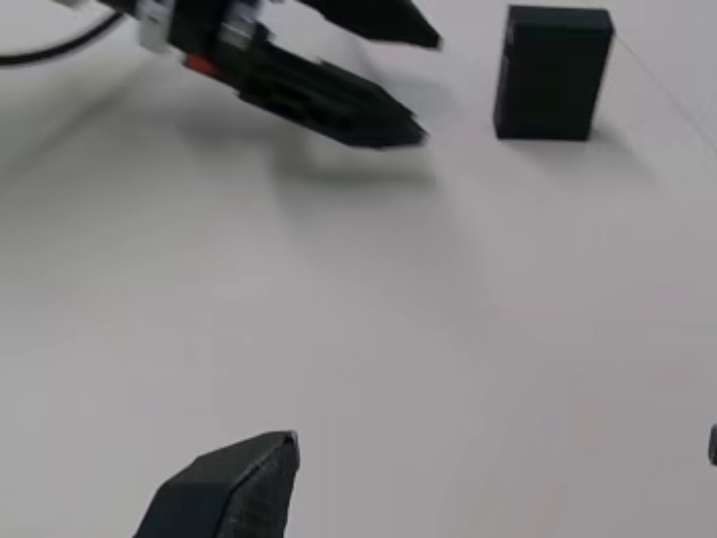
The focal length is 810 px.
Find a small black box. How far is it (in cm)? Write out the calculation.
Pixel: (555, 48)
Edges: (545, 138), (562, 9)
Apparent size = sqrt((562 - 545)^2 + (138 - 9)^2) = 130 px
True size: about 5.4 cm
Depth = focal length * true size / apparent size = 810 * 5.4 / 130 = 33.6 cm
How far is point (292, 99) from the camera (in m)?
0.310
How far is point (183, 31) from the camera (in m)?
0.291
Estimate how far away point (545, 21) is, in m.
0.326
